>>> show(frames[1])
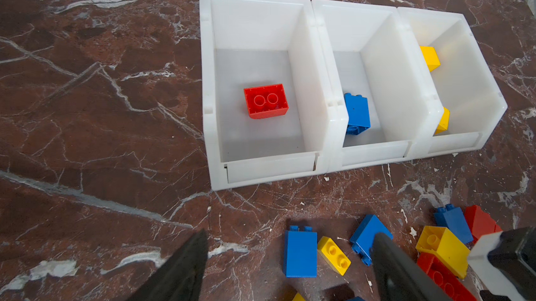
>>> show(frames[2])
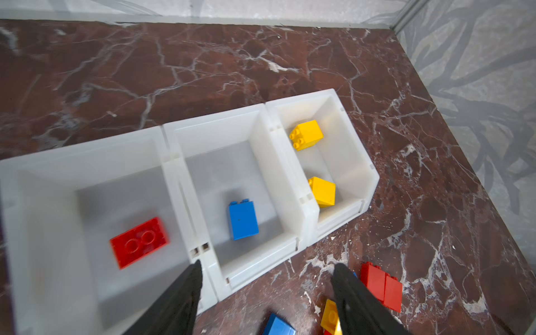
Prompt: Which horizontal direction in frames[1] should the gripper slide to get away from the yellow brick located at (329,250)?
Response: left

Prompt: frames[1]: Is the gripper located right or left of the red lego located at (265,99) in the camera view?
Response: right

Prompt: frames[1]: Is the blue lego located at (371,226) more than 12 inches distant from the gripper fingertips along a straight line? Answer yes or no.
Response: No.

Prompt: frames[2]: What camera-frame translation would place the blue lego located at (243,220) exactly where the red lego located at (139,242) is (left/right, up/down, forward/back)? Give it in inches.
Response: left: 4.3, down: 0.6 and back: 1.1

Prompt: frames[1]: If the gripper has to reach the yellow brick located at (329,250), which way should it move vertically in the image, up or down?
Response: down

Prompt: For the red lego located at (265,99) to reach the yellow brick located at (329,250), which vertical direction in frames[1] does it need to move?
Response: down

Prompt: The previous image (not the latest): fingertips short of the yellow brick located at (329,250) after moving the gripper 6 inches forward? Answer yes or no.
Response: No.

